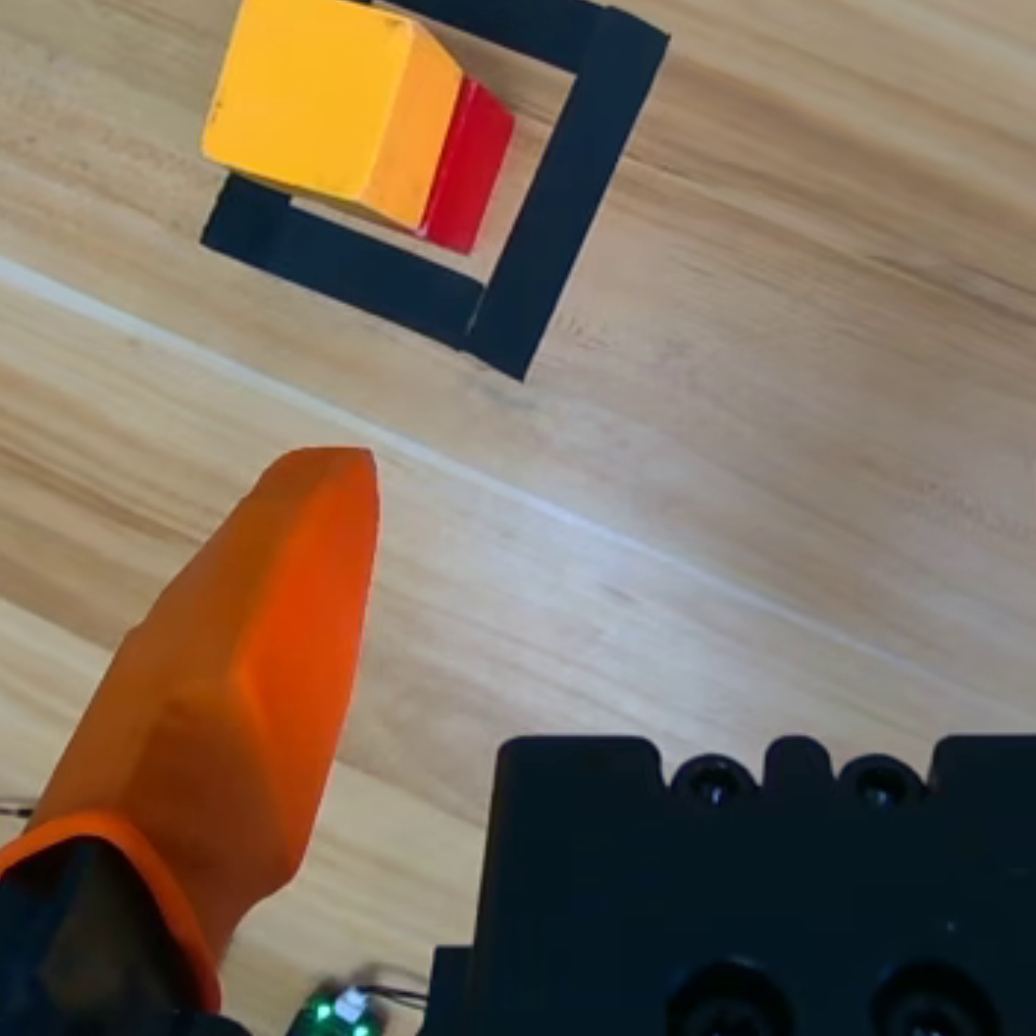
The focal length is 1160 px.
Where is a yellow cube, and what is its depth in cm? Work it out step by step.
Location: (334, 101)
Edge pixels: (222, 68), (445, 133)
Size in pixels = √((445 - 222)² + (133 - 68)²) = 232 px
Real size ≈ 4.9 cm
Depth = focal length × real size / size in pixels = 1160 × 4.9 / 232 = 24.5 cm
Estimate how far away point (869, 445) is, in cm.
30.9
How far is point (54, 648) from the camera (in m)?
0.33
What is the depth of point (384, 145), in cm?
24.0
